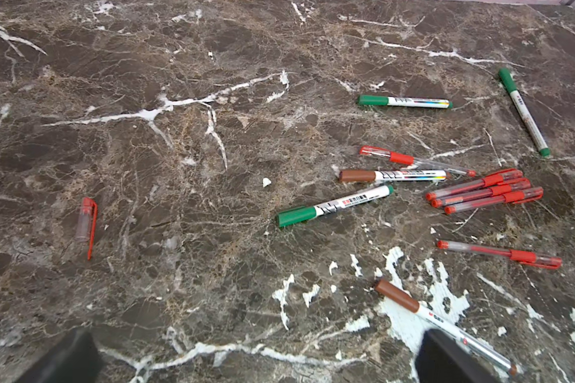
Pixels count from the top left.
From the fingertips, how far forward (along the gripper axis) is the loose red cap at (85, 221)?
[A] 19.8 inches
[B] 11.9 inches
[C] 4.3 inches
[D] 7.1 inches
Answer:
[D] 7.1 inches
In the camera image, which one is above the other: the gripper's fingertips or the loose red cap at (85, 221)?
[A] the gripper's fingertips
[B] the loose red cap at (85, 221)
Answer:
[B] the loose red cap at (85, 221)
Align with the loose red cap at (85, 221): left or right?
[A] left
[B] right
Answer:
[A] left
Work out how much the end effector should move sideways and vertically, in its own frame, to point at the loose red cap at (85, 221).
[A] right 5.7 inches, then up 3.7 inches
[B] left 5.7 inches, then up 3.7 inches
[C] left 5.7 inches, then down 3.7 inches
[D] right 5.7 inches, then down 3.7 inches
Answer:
[C] left 5.7 inches, then down 3.7 inches
